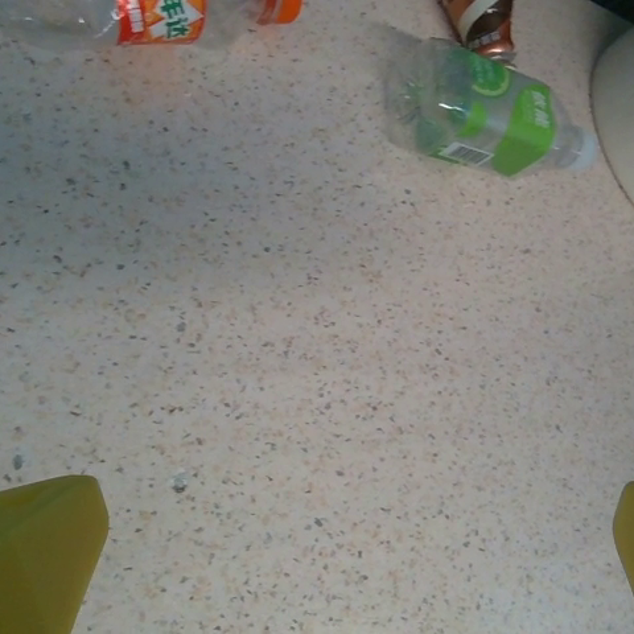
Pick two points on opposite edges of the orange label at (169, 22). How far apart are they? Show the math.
Physical size ≈ 3.8 cm
Opposite edges: (120, 22), (204, 22)
Size in the image = 204 - 120 = 84 px
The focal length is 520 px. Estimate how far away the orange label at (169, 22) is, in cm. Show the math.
Distance from the camera = focal length · physical size / size in the image = 520 · 3.8 / 84 = 23.5 cm
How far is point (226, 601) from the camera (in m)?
0.227
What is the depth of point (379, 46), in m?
0.351
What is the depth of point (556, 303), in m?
0.383
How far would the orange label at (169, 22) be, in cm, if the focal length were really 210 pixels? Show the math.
Distance from the camera = focal length · physical size / size in the image = 210 · 3.8 / 84 = 9.5 cm
